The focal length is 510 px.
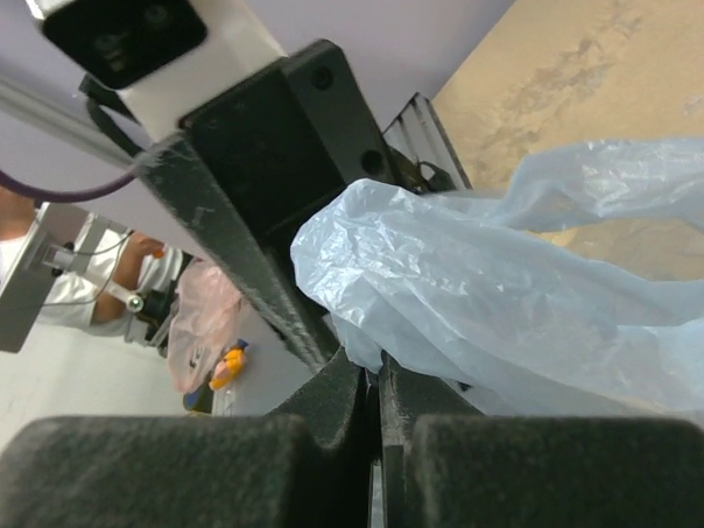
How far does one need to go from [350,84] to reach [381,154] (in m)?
0.026

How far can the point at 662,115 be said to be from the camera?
1.186 feet

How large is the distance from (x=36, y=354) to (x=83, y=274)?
1.724 meters

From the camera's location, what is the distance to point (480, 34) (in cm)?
65.4

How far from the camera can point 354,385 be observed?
0.303 feet

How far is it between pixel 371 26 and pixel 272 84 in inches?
20.68

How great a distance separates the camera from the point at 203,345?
0.905 m

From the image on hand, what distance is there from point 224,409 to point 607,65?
2.332 feet

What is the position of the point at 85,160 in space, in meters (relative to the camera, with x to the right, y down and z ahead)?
(-0.380, -0.148, 0.745)

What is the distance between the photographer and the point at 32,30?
2.046 ft

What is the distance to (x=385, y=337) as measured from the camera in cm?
11.5

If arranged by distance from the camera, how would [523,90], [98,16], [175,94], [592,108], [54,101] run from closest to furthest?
[98,16] → [175,94] → [592,108] → [523,90] → [54,101]

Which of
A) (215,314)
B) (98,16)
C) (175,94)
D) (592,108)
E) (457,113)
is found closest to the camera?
(98,16)

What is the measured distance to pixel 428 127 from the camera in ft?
2.140

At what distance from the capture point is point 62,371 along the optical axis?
259.5cm

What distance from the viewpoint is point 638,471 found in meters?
0.030

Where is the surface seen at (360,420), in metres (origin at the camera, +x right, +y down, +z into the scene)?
(0.001, 0.023, 0.074)

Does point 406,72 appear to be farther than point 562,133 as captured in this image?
Yes

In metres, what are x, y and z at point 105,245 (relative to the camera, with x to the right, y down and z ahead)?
(-0.555, -0.042, 1.173)

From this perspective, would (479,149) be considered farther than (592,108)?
Yes

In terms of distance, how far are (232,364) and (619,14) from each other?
26.83 inches

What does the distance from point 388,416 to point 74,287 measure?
1.655m

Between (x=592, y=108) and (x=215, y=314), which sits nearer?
(x=592, y=108)
